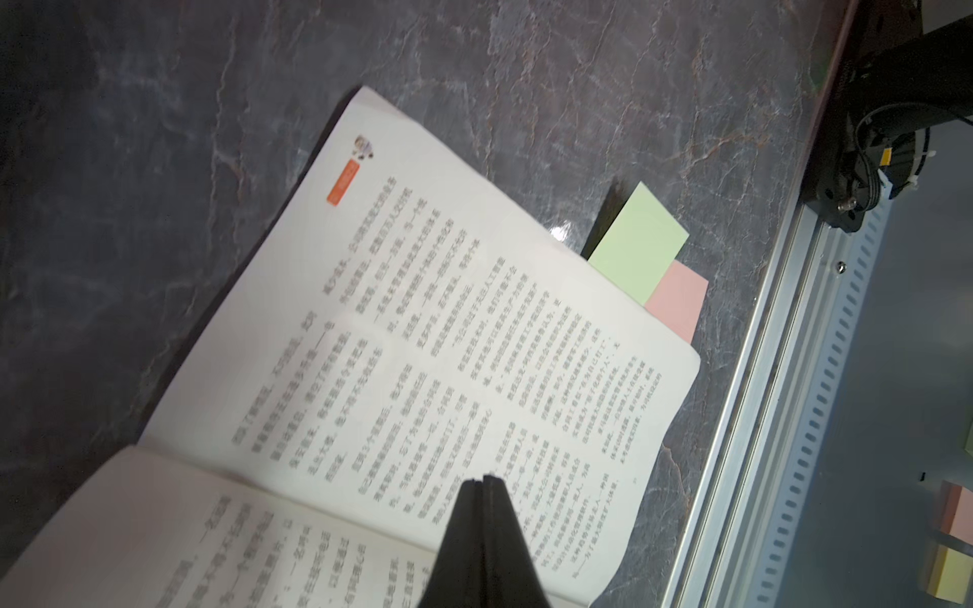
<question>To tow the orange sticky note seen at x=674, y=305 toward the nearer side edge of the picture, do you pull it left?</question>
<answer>no</answer>
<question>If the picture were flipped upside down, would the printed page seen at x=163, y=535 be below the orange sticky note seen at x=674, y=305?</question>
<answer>no</answer>
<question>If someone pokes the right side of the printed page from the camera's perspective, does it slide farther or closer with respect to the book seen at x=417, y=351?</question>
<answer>farther</answer>
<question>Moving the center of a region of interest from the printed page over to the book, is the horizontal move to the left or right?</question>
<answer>right</answer>
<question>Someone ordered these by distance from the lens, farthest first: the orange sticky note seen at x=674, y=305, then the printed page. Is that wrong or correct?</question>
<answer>correct</answer>
